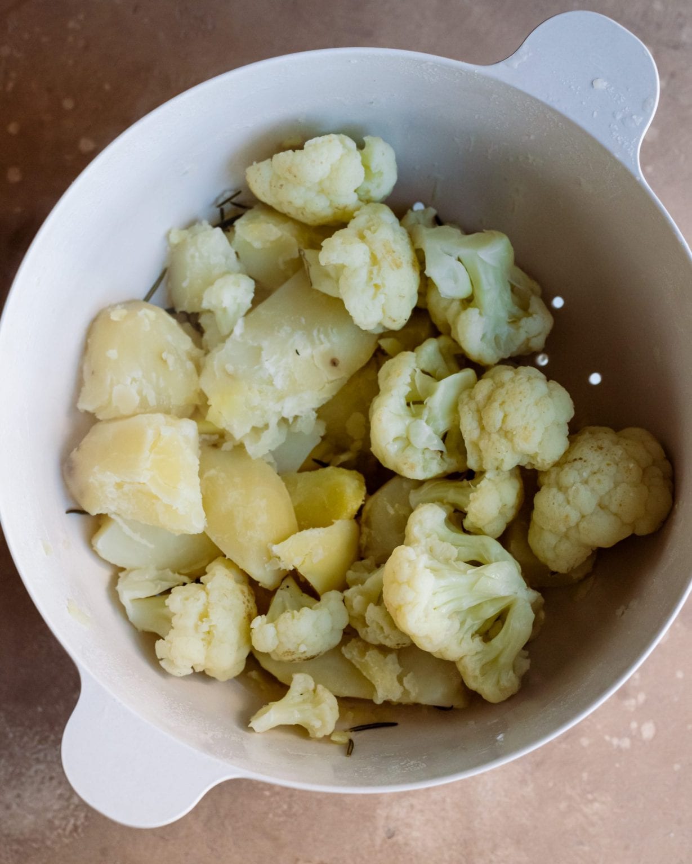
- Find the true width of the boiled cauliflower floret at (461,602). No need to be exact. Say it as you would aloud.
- four centimetres
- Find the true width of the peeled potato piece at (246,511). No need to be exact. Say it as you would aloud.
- three centimetres
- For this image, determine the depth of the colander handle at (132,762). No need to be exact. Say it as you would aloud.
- thirty-four centimetres
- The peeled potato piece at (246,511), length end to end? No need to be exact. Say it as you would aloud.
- five centimetres
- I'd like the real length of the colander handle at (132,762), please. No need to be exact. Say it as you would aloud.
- five centimetres
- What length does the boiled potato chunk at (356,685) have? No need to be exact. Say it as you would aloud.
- seven centimetres
